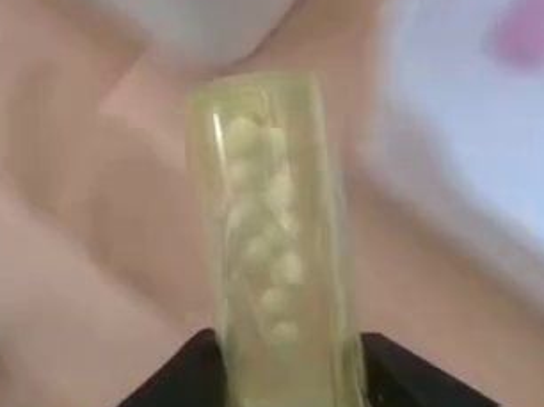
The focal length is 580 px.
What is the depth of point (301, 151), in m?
0.10
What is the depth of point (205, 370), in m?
0.09
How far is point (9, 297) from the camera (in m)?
0.21
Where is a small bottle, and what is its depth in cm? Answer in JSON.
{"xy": [264, 171], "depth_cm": 10.3}
